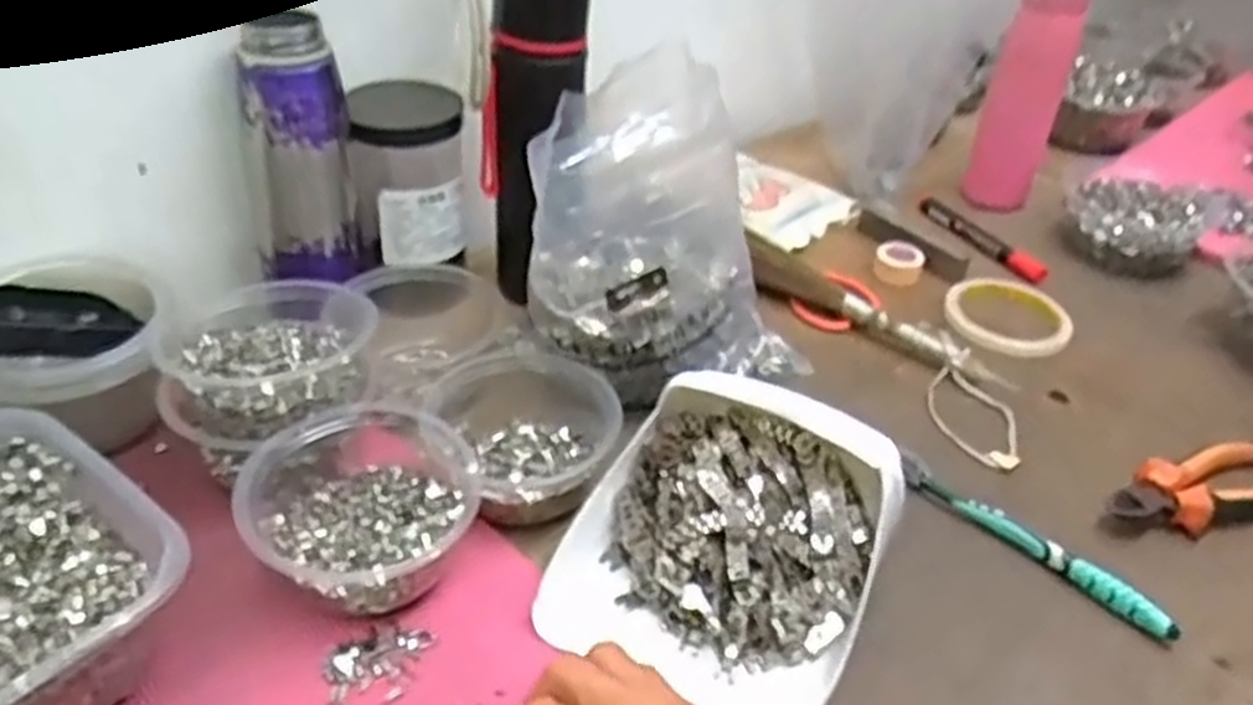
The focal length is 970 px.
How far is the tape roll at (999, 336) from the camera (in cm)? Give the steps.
Edges: (943, 298), (1073, 334)
Real size ≈ 11.0 cm
Apparent size = √((1073 − 943)² + (334 − 298)²) = 135 px
Depth = focal length × real size / apparent size = 970 × 11.0 / 135 = 79.0 cm
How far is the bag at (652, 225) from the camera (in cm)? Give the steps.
Edges: (661, 43), (770, 380)
Real size ≈ 23.4 cm
Apparent size = √((770 − 661)² + (380 − 43)²) = 354 px
Depth = focal length × real size / apparent size = 970 × 23.4 / 354 = 64.1 cm
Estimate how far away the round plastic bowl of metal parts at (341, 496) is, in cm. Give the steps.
Edges: (232, 508), (479, 508)
Real size ≈ 12.9 cm
Apparent size = 479 − 232 = 247 px
Depth = focal length × real size / apparent size = 970 × 12.9 / 247 = 50.7 cm
